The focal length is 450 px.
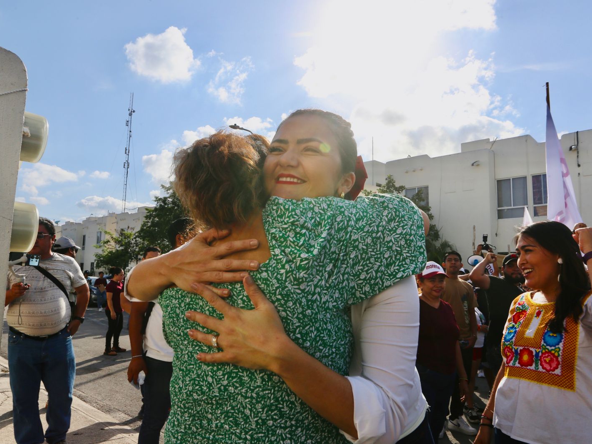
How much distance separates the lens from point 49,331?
417 cm

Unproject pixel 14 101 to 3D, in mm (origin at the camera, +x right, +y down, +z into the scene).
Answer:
(-996, -427, 1572)

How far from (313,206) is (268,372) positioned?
0.48 metres

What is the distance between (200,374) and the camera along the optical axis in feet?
4.25

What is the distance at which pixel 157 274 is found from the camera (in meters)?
1.50

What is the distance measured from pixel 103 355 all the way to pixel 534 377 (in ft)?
31.0

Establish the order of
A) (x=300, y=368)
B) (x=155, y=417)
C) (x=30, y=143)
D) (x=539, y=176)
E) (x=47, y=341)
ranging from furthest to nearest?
(x=539, y=176) > (x=47, y=341) > (x=155, y=417) > (x=30, y=143) > (x=300, y=368)

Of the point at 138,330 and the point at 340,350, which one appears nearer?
the point at 340,350

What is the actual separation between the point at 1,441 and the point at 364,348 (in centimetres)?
465

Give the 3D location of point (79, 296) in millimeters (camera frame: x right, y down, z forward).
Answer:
(-2316, 791, 4760)

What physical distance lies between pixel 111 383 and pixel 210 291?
7.17m

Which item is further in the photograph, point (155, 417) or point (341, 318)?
point (155, 417)

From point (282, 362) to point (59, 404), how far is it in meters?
3.88

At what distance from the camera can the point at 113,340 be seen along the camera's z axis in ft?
36.8

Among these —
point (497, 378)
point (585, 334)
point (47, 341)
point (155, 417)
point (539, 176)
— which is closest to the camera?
point (585, 334)

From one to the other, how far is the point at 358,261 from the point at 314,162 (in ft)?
1.46

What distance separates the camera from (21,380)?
398 centimetres

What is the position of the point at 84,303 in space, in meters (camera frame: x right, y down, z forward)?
(-2.27, 0.88, 4.78)

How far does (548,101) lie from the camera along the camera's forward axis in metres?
8.75

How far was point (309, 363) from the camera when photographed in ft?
3.97

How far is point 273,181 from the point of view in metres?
1.56

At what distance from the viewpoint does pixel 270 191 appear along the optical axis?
5.05 ft

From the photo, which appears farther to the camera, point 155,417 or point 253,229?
point 155,417
